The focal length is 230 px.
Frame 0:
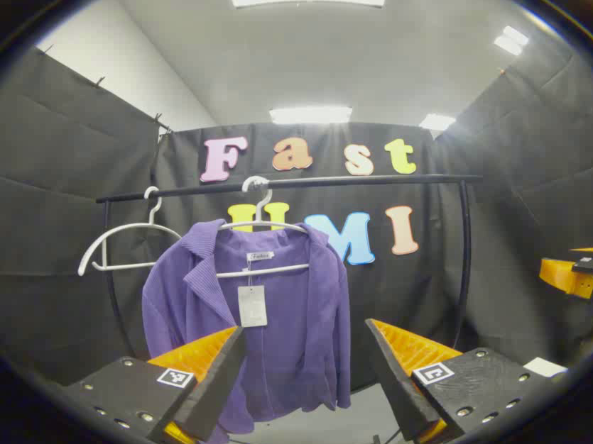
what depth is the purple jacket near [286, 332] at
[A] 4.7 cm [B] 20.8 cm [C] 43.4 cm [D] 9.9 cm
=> C
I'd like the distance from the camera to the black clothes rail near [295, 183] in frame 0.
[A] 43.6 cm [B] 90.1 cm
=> A
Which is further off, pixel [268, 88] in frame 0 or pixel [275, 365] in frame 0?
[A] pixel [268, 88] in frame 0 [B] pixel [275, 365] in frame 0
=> A
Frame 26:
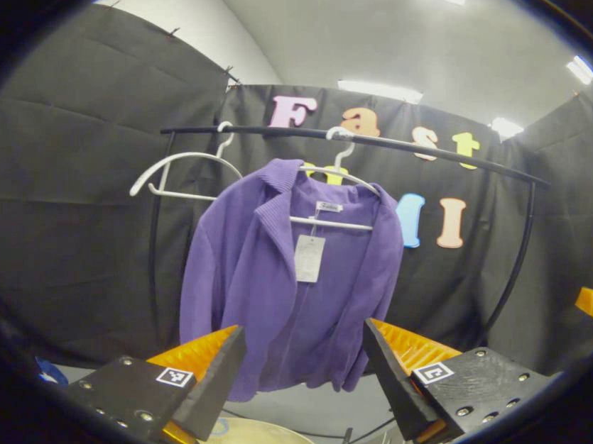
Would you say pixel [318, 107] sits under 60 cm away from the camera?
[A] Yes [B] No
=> B
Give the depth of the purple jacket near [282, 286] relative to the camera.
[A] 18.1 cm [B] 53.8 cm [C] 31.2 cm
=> C
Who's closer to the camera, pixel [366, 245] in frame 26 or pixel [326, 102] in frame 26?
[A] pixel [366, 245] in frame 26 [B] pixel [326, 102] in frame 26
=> A
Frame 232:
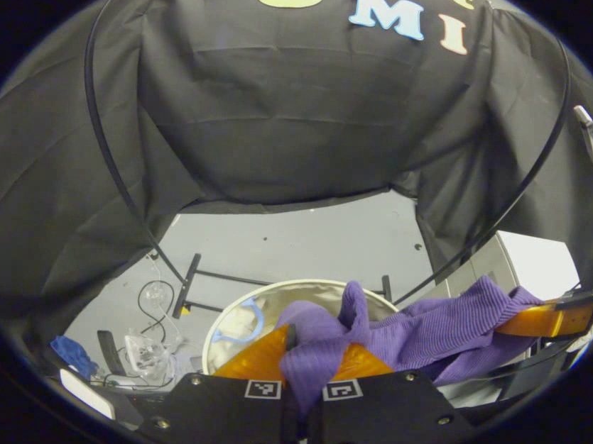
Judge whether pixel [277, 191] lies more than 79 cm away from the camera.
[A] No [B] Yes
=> B
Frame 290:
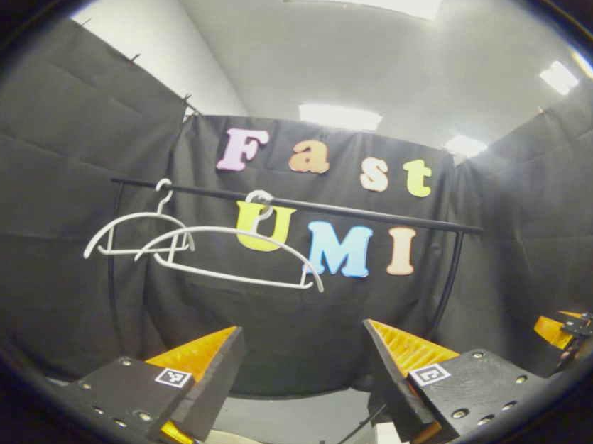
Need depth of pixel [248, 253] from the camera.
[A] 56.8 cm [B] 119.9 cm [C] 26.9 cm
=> B
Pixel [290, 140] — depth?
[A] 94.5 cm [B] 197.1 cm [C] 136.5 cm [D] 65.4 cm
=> C
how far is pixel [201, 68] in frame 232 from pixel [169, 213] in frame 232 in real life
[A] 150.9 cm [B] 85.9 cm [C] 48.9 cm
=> B
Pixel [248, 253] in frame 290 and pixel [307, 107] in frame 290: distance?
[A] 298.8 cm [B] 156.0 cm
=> A
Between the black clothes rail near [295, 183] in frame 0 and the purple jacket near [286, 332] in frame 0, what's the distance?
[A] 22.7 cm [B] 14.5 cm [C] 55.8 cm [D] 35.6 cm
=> D
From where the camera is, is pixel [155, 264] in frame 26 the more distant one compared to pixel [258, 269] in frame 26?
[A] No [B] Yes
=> B
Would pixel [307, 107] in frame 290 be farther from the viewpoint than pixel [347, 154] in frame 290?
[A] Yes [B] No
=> A
